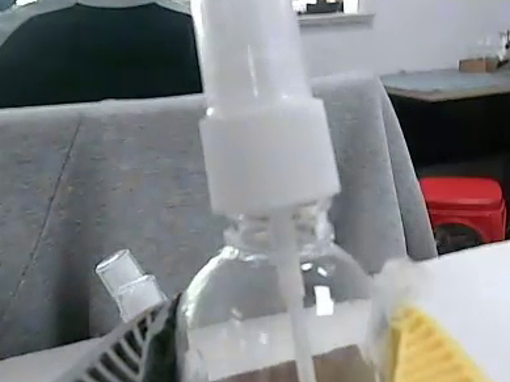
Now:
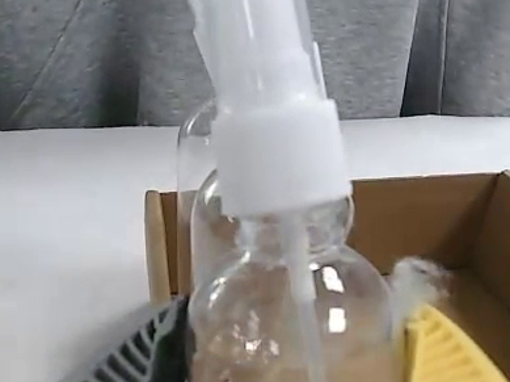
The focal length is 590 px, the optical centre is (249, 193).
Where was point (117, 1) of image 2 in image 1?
[64, 246]
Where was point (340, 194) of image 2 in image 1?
moved
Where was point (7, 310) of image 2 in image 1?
out of view
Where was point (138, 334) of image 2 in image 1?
on the gripper
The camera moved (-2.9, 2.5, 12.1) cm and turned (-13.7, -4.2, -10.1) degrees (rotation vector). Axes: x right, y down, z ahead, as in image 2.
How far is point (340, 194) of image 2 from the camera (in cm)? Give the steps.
In image 1: it moved, so can't triangulate
Depth ≈ 9.7 cm
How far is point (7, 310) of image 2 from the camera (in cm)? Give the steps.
In image 1: out of view, so can't triangulate
Depth ≈ 25.3 cm
